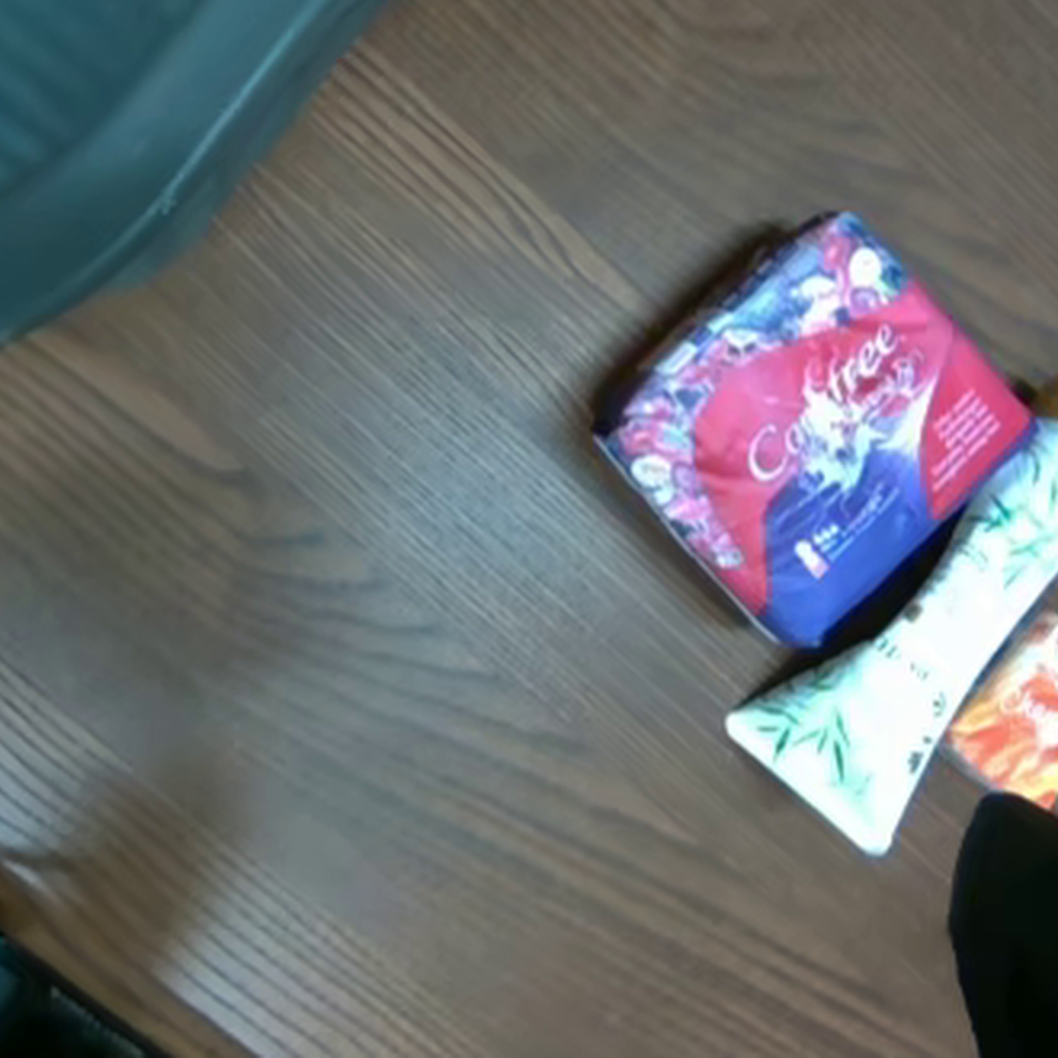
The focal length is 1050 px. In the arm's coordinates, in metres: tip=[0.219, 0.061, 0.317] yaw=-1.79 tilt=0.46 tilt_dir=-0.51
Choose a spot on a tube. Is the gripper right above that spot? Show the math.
Tube: at (841, 732)
Spot straight below the gripper: (277, 551)
Gap right in the picture ≈ 0.219 m
Gap up in the picture ≈ -0.069 m
Picture right, in the arm's axes = (cos(yaw), sin(yaw)) = (cos(-1.79), sin(-1.79)) = (-0.217, -0.976)
Picture up, in the arm's axes = (-sin(yaw), cos(yaw)) = (0.976, -0.217)
Move = gap right · picture right + gap up · picture up = 0.219 · (-0.217, -0.976) + (-0.069) · (0.976, -0.217) = (-0.115, -0.199) m
New position = tip + move = (0.219, 0.061) + (-0.115, -0.199) = (0.104, -0.138) m
Distance to move = √((-0.115)² + (-0.199)²) = 0.230 m
Lined up (within 0.02 m)? 0.230 ≥ 0.02, so no
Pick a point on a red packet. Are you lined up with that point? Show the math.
Red packet: at (1046, 703)
Spot straight below the gripper: (277, 551)
Gap right in the picture ≈ 0.308 m
Gap up in the picture ≈ -0.059 m
Picture right, in the arm's axes = (cos(yaw), sin(yaw)) = (cos(-1.79), sin(-1.79)) = (-0.217, -0.976)
Picture up, in the arm's axes = (-sin(yaw), cos(yaw)) = (0.976, -0.217)
Move = gap right · picture right + gap up · picture up = 0.308 · (-0.217, -0.976) + (-0.059) · (0.976, -0.217) = (-0.124, -0.288) m
New position = tip + move = (0.219, 0.061) + (-0.124, -0.288) = (0.095, -0.227) m
Distance to move = √((-0.124)² + (-0.288)²) = 0.314 m
Lined up (within 0.02 m)? 0.314 ≥ 0.02, so no
